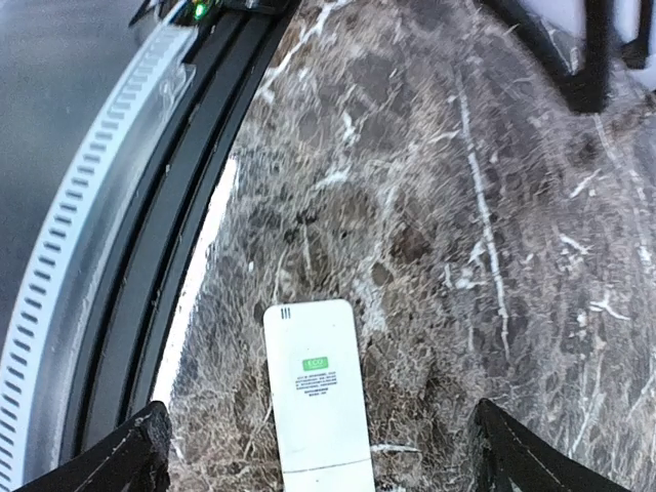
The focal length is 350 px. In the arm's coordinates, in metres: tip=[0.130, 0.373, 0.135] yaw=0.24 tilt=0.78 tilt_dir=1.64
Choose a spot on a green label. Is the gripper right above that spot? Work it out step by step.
Green label: pixel (311, 364)
Spot straight below the gripper: (291, 393)
Offset right in the image ≈ 0.012 m
Offset up in the image ≈ 0.018 m
Image right, in the arm's axes = (cos(yaw), sin(yaw)) = (cos(0.24), sin(0.24)) = (0.971, 0.238)
Image up, in the arm's axes = (-sin(yaw), cos(yaw)) = (-0.238, 0.971)
Move = offset right * image right + offset up * image up = 0.012 * (0.971, 0.238) + 0.018 * (-0.238, 0.971) = (0.007, 0.020) m
Target = tip + move = (0.130, 0.373) + (0.007, 0.020) = (0.137, 0.393) m
Distance to move = sqrt(0.007^2 + 0.020^2) = 0.021 m
Lined up (within 0.02 m)? 0.021 >= 0.02, so no
